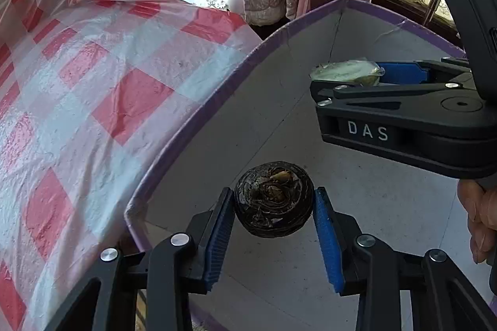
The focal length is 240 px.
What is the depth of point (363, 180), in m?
0.25
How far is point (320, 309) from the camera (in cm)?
18.0
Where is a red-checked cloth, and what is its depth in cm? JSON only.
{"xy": [84, 68], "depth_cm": 18.1}
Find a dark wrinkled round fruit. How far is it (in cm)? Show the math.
Location: (274, 192)
Endpoints: (234, 199), (313, 199)
Span in pixels = 313 - 234 = 79 px
Physical span ≈ 3.7 cm
Distance = focal length × physical span / span in pixels = 240 × 3.7 / 79 = 11.2 cm
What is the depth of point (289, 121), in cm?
28.4
